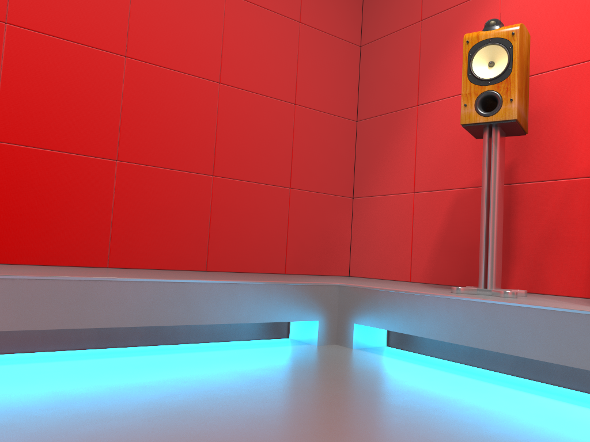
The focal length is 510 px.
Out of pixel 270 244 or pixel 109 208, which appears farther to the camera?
pixel 270 244

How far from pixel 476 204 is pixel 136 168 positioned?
65.6 inches

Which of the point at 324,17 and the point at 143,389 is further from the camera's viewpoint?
the point at 324,17

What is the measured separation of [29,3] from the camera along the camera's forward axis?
7.16 ft

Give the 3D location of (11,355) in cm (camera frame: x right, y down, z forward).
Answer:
(-86, 41, 155)

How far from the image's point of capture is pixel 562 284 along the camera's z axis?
7.12 ft

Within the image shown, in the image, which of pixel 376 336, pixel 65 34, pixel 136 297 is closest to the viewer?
pixel 136 297

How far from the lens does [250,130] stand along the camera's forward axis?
282 centimetres

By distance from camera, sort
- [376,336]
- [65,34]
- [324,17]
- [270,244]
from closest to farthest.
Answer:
[376,336] → [65,34] → [270,244] → [324,17]

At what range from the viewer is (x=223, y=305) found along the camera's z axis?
1.80 m

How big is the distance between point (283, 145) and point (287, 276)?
31.3 inches

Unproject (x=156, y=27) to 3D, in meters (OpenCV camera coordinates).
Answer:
(-0.68, -0.95, 2.51)

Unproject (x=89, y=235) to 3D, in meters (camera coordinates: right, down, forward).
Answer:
(-0.93, 0.07, 2.30)

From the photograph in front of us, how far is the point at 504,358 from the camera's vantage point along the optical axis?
1.72 m

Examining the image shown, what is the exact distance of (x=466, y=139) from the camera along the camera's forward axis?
2.62m

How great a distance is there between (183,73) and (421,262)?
5.25 ft

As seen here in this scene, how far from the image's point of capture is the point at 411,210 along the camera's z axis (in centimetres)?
287

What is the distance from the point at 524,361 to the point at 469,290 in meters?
0.32

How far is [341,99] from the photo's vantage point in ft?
10.6

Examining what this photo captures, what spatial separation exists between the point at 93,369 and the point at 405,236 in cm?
191

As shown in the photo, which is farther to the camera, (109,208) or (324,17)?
(324,17)

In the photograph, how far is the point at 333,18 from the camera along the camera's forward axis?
10.5ft

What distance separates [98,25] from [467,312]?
2014mm
